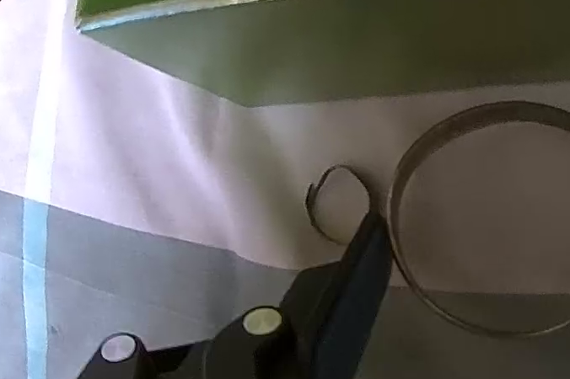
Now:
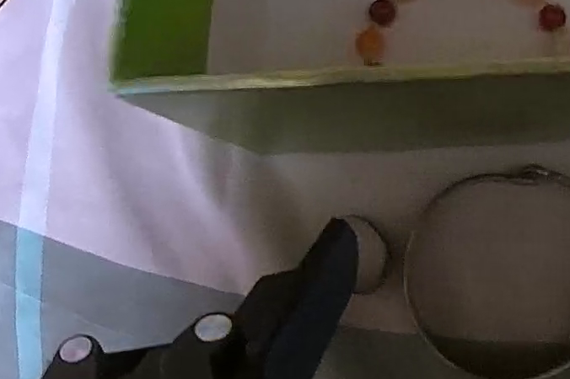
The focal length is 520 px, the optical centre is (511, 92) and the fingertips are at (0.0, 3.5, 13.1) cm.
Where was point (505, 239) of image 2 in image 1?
[495, 184]
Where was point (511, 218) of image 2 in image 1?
[501, 161]
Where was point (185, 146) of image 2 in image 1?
[174, 101]
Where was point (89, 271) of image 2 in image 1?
[90, 236]
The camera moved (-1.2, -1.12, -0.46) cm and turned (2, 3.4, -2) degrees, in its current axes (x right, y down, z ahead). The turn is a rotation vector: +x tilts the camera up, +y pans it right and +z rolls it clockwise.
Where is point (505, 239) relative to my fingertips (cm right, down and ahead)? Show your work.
Match in image 1: (495, 184)
Lens distortion: small
With the camera's turn undone = (495, 184) rotated by (-2, -3.4, 2) degrees = (460, 202)
Disparity in x = 460 - 505 = -45 px
Pixels from centre = 460 - 511 = -51 px
Depth = (focal length × move right - pixels from centre × move ahead) / disparity = (520 × (-1.2) - (-51) × (-0.46)) / (-45) = (-624 - 23.46) / (-45) = -647.46 / (-45) = 14.4 cm
Right of the camera = (x - centre x) × depth / focal length = (505 - 511) × 14.4 / 520 = -0.2 cm
Down from the camera = (y - centre y) × depth / focal length = (239 - 92) × 14.4 / 520 = 4.1 cm
From the fingertips = (right, down, depth) - fingertips = (-0.2, 4.1, 14.4) - (0.0, 3.5, 13.1) = (-0.2, 0.6, 1.3) cm
Is that point where the fingertips would close? maybe
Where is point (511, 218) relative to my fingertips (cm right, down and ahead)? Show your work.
Match in image 1: (501, 161)
Lens distortion: small
With the camera's turn undone = (501, 161) rotated by (-2, -3.4, 2) degrees = (467, 179)
Disparity in x = 467 - 511 = -44 px
Pixels from centre = 467 - 511 = -44 px
Depth = (focal length × move right - pixels from centre × move ahead) / disparity = (520 × (-1.2) - (-44) × (-0.46)) / (-44) = (-624 - 20.24) / (-44) = -644.24 / (-44) = 14.6 cm
Right of the camera = (x - centre x) × depth / focal length = (511 - 511) × 14.6 / 520 = 0.0 cm
Down from the camera = (y - centre y) × depth / focal length = (218 - 92) × 14.6 / 520 = 3.5 cm
From the fingertips = (right, down, depth) - fingertips = (0.0, 3.5, 14.6) - (0.0, 3.5, 13.1) = (0.0, 0.0, 1.5) cm
Is that point where the fingertips would close? maybe
